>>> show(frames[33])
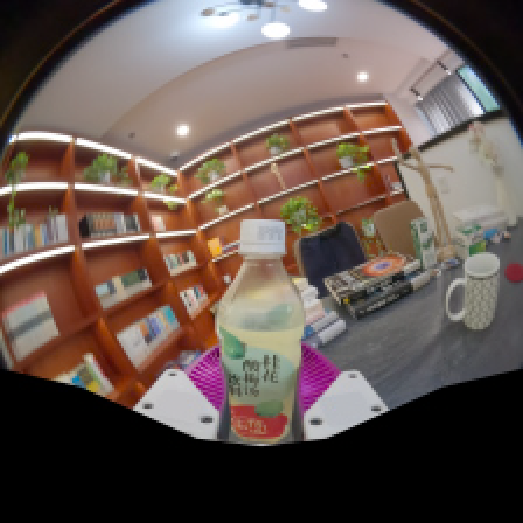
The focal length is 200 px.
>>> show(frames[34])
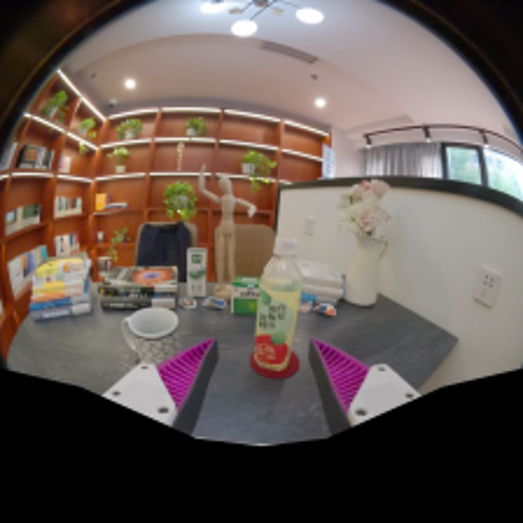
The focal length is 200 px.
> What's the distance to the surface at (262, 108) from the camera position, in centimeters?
About 207 cm
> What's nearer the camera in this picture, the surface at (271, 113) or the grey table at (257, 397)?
The grey table at (257, 397)
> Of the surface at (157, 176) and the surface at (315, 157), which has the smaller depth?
The surface at (157, 176)
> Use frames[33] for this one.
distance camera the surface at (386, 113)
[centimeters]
About 188 cm
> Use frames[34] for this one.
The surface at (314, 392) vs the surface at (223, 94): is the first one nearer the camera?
Yes
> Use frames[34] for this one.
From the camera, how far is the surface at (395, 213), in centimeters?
About 58 cm
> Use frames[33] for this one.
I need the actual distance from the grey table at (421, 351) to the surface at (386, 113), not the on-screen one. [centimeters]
About 320 cm
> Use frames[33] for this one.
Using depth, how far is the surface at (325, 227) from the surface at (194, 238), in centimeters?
About 169 cm
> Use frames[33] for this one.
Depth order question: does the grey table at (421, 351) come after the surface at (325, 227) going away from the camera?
No
